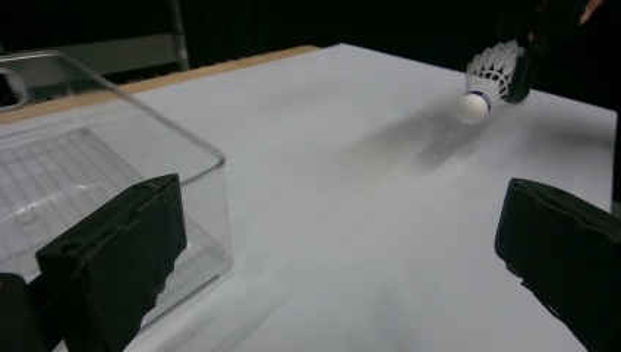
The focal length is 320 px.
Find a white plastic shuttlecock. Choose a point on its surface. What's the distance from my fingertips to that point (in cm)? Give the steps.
Where the fingertips would meet: pixel (337, 197), depth ≈ 11.4 cm
White plastic shuttlecock: pixel (489, 69), depth ≈ 28.7 cm
Ahead = object depth - fingertip depth = 28.7 - 11.4 = 17.3 cm
Right of the fingertips ≈ 15.4 cm
Down from the fingertips ≈ -10.5 cm
Distance = √(ahead² + right² + down²) = √(17.3² + 15.4² + (-10.5)²) = 25.4 cm
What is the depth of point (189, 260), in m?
0.164
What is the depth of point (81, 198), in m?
0.240
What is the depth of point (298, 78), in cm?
49.7
